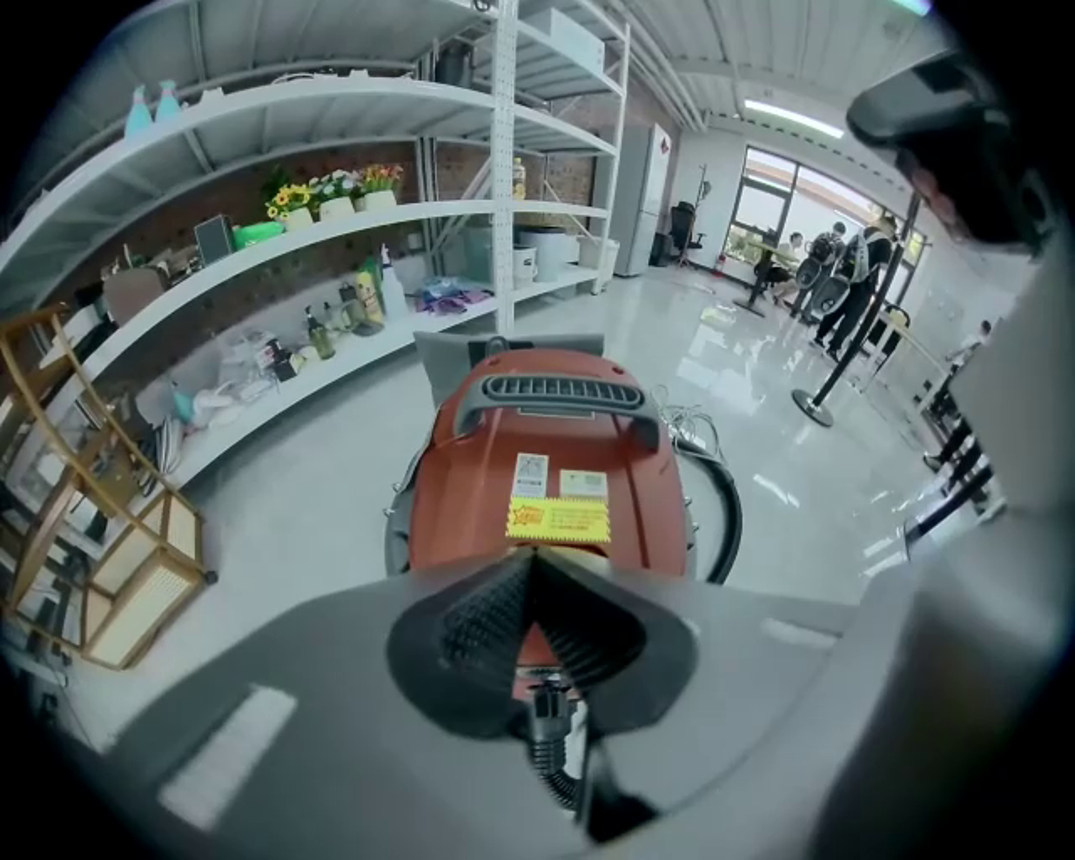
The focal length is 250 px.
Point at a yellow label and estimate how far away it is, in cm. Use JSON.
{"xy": [556, 521], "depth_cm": 14.5}
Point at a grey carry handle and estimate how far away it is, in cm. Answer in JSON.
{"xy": [550, 392], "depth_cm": 15.6}
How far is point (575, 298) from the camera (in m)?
1.651
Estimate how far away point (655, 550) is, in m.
0.139
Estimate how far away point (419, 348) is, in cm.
34.8
